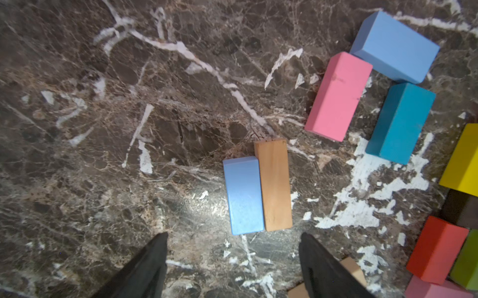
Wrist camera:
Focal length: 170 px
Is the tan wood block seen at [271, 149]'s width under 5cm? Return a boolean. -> True
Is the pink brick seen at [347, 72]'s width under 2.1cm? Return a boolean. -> False
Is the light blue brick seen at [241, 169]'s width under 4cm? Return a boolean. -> True
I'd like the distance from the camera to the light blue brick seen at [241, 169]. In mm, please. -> That's 136mm.
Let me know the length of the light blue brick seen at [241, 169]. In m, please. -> It measures roughly 0.063m.
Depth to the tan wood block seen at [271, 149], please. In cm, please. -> Maybe 13.5cm.
